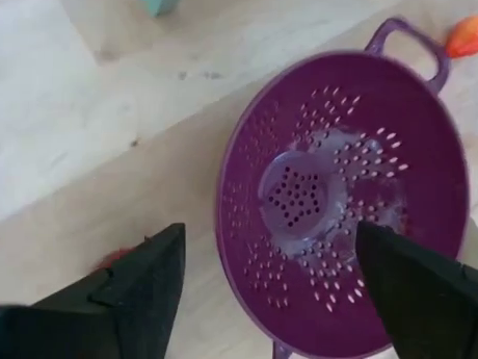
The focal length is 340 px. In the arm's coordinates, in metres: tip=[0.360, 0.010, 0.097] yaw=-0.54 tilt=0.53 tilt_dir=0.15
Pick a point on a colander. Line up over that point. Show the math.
Colander: at (345, 156)
Where the gripper would land: (184, 202)
Offset right in the image ≈ 0.095 m
Offset up in the image ≈ 0.029 m
Image right, in the arm's axes = (cos(yaw), sin(yaw)) = (cos(-0.54), sin(-0.54)) = (0.858, -0.514)
Image up, in the arm's axes = (-sin(yaw), cos(yaw)) = (0.514, 0.858)
Move = offset right · image right + offset up · image up = 0.095 · (0.858, -0.514) + 0.029 · (0.514, 0.858) = (0.096, -0.024) m
New position = tip + move = (0.360, 0.010) + (0.096, -0.024) = (0.456, -0.014) m
Distance to move = √(0.096² + (-0.024)²) = 0.099 m
Lined up before the move (within 0.02 m)? 0.099 ≥ 0.02, so no
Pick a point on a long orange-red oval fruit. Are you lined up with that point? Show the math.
Long orange-red oval fruit: at (475, 34)
Where the gripper would land: (184, 202)
Offset right in the image ≈ 0.223 m
Offset up in the image ≈ 0.126 m
Image right, in the arm's axes = (cos(yaw), sin(yaw)) = (cos(-0.54), sin(-0.54)) = (0.858, -0.514)
Image up, in the arm's axes = (-sin(yaw), cos(yaw)) = (0.514, 0.858)
Move = offset right · image right + offset up · image up = 0.223 · (0.858, -0.514) + 0.126 · (0.514, 0.858) = (0.256, -0.007) m
New position = tip + move = (0.360, 0.010) + (0.256, -0.007) = (0.616, 0.003) m
Distance to move = √(0.256² + (-0.007)²) = 0.256 m
Lined up (within 0.02 m)? 0.256 ≥ 0.02, so no
